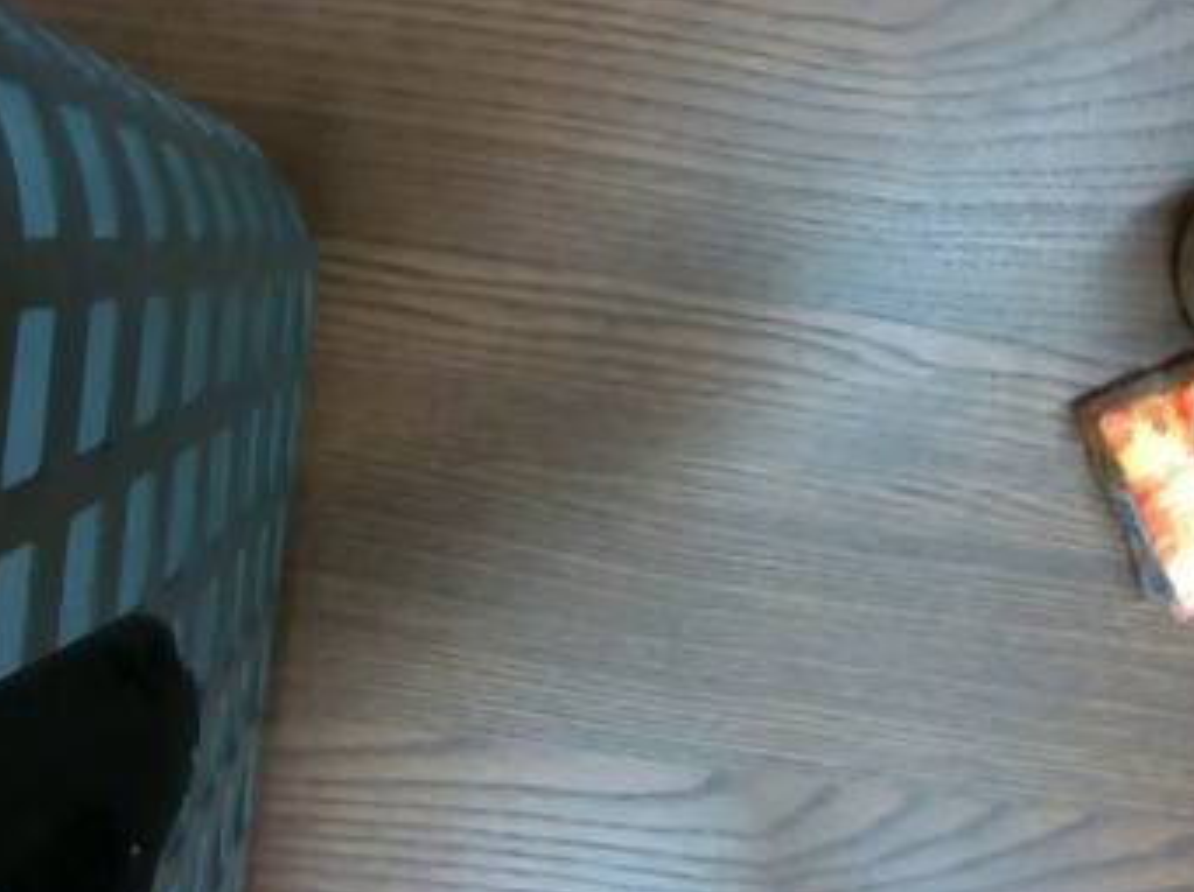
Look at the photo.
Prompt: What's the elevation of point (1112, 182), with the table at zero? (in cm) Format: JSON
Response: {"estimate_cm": 0.0}

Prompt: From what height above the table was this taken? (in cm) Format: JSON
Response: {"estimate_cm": 38.3}

